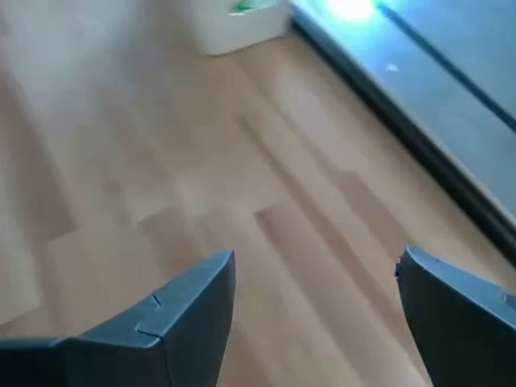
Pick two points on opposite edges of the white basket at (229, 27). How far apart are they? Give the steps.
Physical size ~ 12.0 cm
Edge pixels: (188, 27), (286, 27)
Size in pixels = 286 - 188 = 98 px
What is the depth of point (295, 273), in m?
0.312
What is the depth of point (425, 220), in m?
0.352
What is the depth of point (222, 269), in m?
0.086
